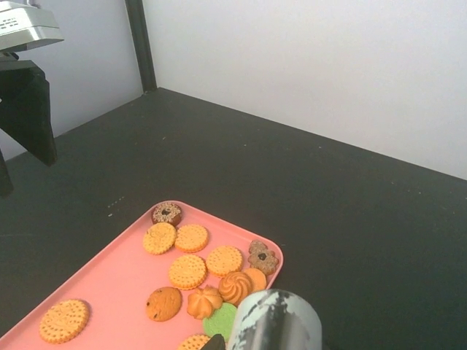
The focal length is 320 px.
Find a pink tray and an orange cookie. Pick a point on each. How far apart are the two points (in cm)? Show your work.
Pink tray: pixel (115, 282), depth ≈ 39.4 cm
Orange cookie: pixel (225, 259), depth ≈ 41.6 cm
Difference in the image plane ≈ 13.7 cm
Depth difference = 41.6 - 39.4 = 2.2 cm
Distance = sqrt(difference in the image plane^2 + depth difference^2) = sqrt(13.7^2 + 2.2^2) = 13.9 cm
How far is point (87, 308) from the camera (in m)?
0.363
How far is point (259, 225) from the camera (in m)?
0.480
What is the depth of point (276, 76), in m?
0.696
